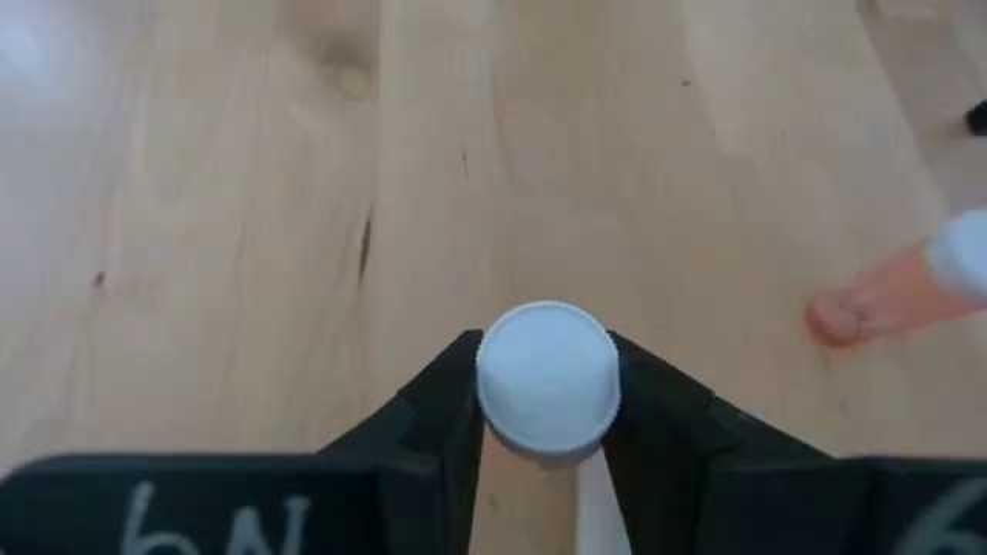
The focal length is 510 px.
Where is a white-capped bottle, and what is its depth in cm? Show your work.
Pixel: (548, 378)
Edges: (544, 301), (551, 459)
Size in pixels = sqrt((551 - 544)^2 + (459 - 301)^2) = 158 px
Physical size ≈ 2.9 cm
Depth = focal length * physical size / size in pixels = 510 * 2.9 / 158 = 9.4 cm
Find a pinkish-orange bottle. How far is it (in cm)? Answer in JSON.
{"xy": [887, 298], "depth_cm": 15.2}
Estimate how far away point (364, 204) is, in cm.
18.5
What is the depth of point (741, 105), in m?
0.220
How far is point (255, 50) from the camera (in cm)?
20.8
